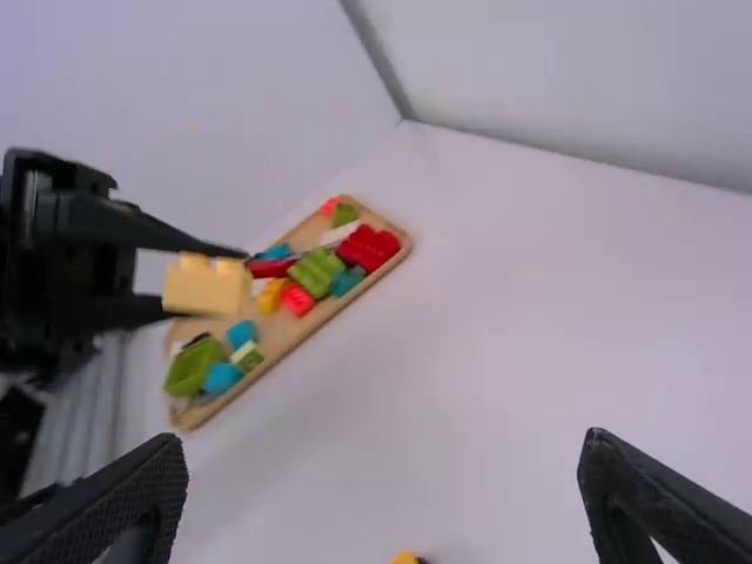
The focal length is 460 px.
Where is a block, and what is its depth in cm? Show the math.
Position in the image: (243, 331)
Endpoints: (228, 340), (255, 327)
Apparent size = √((255 - 228)² + (340 - 327)²) = 30 px
True size ≈ 3.7 cm
Distance from the camera = focal length × true size / apparent size = 460 × 3.7 / 30 = 56.7 cm
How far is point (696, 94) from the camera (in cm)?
39.2
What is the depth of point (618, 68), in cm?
44.0
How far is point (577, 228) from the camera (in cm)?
46.1
